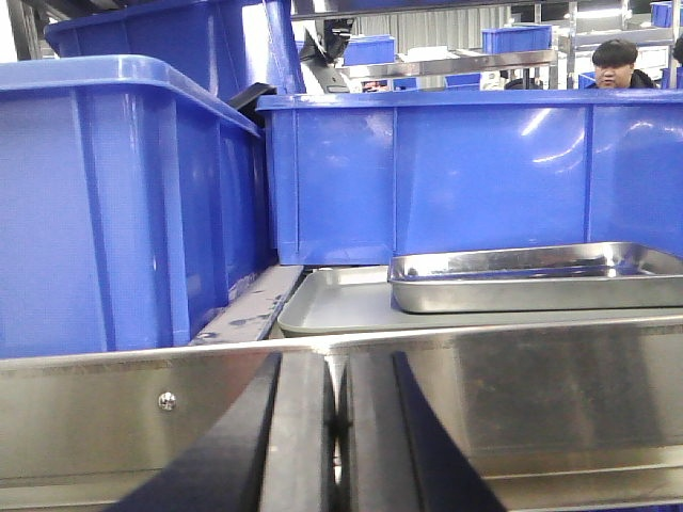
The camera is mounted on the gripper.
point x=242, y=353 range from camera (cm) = 26.6
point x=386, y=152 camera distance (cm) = 53.9
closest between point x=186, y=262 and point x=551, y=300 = point x=186, y=262
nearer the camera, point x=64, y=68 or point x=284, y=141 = point x=64, y=68
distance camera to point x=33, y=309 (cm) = 28.9
